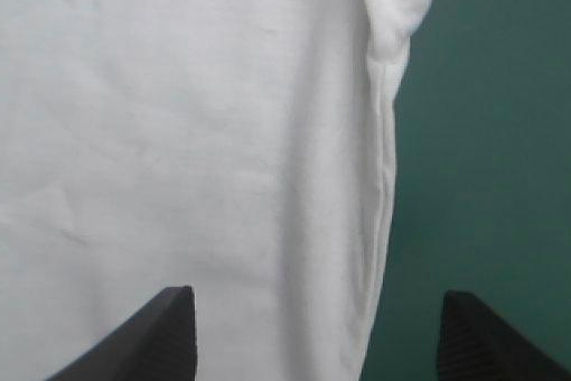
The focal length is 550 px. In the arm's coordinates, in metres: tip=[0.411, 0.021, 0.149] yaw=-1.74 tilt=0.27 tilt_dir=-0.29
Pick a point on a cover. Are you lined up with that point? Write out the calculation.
Cover: at (330, 187)
Where the gripper would land: (309, 257)
Offset right in the picture ≈ 0.007 m
Offset up in the picture ≈ 0.025 m
Picture right, in the arm's axes = (cos(yaw), sin(yaw)) = (cos(-1.74), sin(-1.74)) = (-0.168, -0.986)
Picture up, in the arm's axes = (-sin(yaw), cos(yaw)) = (0.986, -0.168)
Move = offset right · picture right + offset up · picture up = 0.007 · (-0.168, -0.986) + 0.025 · (0.986, -0.168) = (0.023, -0.011) m
New position = tip + move = (0.411, 0.021) + (0.023, -0.011) = (0.434, 0.010) m
Distance to move = √(0.023² + (-0.011)²) = 0.025 m
Lined up (within 0.02 m)? 0.025 ≥ 0.02, so no
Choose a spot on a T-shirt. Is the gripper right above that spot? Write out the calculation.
T-shirt: at (157, 110)
Where the gripper would land: (309, 257)
Offset right in the picture ≈ -0.051 m
Offset up in the picture ≈ 0.049 m
Picture right, in the arm's axes = (cos(yaw), sin(yaw)) = (cos(-1.74), sin(-1.74)) = (-0.168, -0.986)
Picture up, in the arm's axes = (-sin(yaw), cos(yaw)) = (0.986, -0.168)
Move = offset right · picture right + offset up · picture up = -0.051 · (-0.168, -0.986) + 0.049 · (0.986, -0.168) = (0.057, 0.042) m
New position = tip + move = (0.411, 0.021) + (0.057, 0.042) = (0.468, 0.063) m
Distance to move = √(0.057² + 0.042²) = 0.071 m
Lined up (within 0.02 m)? 0.071 ≥ 0.02, so no
